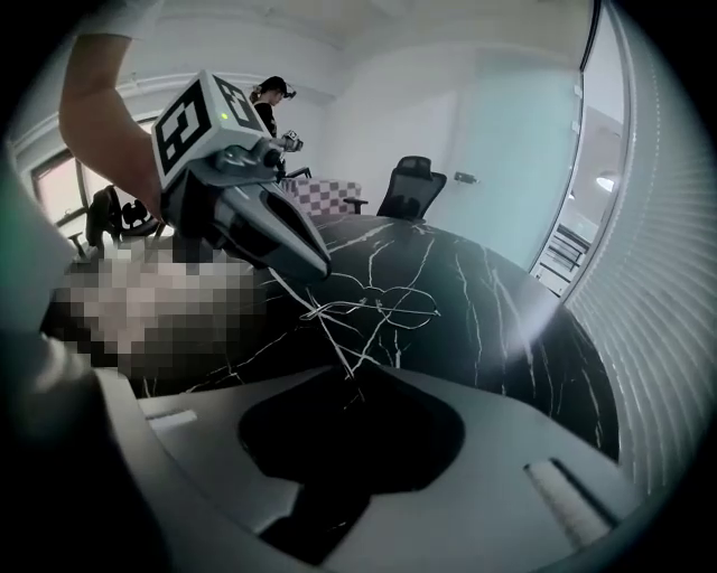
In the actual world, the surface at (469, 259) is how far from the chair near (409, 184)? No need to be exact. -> about 128 cm
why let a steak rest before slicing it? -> Resting lets the juices settle back into the meat so fewer run out when you cut it.
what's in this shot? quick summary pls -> A handheld gripper device with black-and-white markers is held over a black, white-veined table with a thin pale cable on it, with office chairs and a person in a dark cap in the background.
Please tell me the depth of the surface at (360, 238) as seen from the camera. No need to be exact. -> about 38 cm
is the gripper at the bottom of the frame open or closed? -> I can't tell for sure, since the jaws at the bottom edge aren't shown clearly enough.
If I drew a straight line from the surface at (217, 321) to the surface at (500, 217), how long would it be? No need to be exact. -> about 178 cm
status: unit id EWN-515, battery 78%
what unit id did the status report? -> The unit id is EWN-515.
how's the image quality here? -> Soft, fisheye-distorted, dark corners, one pixelated patch
